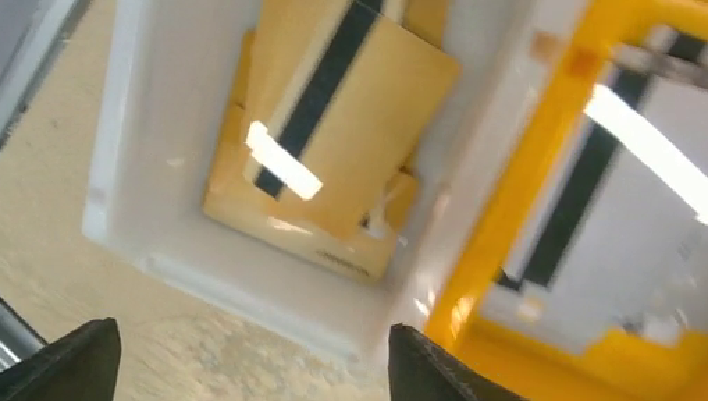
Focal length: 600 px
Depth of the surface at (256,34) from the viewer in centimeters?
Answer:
23.8 cm
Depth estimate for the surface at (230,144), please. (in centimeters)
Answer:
25.6 cm
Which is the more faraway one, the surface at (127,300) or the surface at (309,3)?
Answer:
The surface at (127,300)
